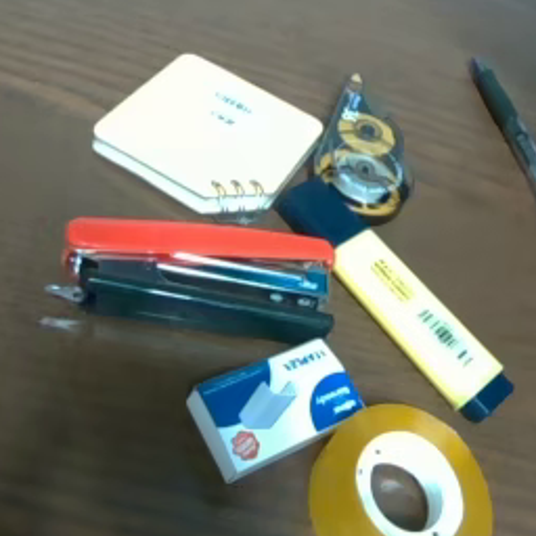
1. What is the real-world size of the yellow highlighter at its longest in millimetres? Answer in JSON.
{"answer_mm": 115}
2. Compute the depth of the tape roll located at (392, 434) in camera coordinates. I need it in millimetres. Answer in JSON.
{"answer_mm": 221}
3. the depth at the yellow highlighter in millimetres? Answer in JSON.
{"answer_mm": 250}
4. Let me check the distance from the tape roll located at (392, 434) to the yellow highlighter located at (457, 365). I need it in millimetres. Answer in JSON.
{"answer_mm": 45}
